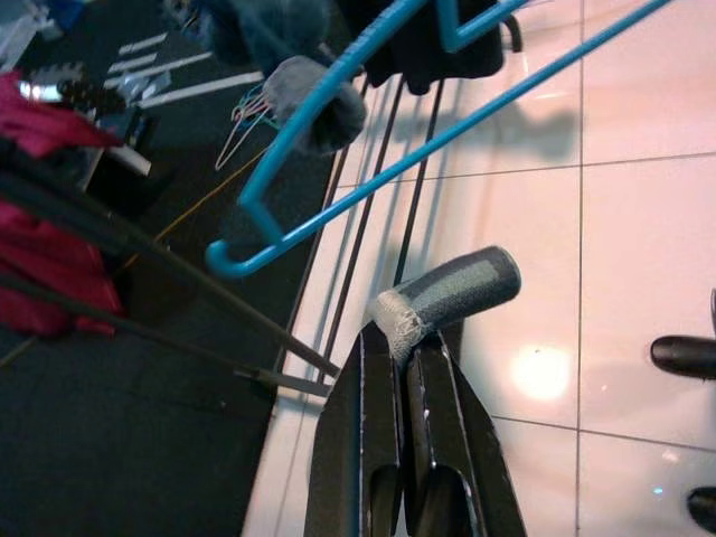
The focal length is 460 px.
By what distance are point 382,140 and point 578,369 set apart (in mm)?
760

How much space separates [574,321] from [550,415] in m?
0.18

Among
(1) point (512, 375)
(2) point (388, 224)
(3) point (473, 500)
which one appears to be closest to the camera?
(3) point (473, 500)

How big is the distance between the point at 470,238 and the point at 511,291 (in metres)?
0.93

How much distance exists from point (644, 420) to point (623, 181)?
1.565 ft

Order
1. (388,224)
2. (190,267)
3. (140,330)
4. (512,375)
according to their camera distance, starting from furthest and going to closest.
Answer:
(388,224), (512,375), (140,330), (190,267)

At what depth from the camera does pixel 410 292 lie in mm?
95

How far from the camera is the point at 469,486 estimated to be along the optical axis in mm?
65

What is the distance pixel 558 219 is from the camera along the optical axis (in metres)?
0.95

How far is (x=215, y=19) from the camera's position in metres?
0.41

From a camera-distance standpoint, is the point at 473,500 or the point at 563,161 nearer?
the point at 473,500

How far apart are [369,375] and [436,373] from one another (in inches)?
0.47

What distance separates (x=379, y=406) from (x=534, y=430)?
836 millimetres

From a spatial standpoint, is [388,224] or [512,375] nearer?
[512,375]

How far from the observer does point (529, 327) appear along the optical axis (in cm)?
88.0

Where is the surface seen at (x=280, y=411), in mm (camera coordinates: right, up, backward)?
(-180, -321, -1004)

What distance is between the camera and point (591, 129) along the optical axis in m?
1.01

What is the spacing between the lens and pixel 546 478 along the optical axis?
76.7cm

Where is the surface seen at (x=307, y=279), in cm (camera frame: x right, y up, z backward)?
(-13.1, -2.8, -110.6)

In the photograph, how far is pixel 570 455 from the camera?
2.512ft

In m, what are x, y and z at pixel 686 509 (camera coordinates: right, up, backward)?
(0.499, -0.370, -0.684)

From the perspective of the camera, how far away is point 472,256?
10.1 centimetres
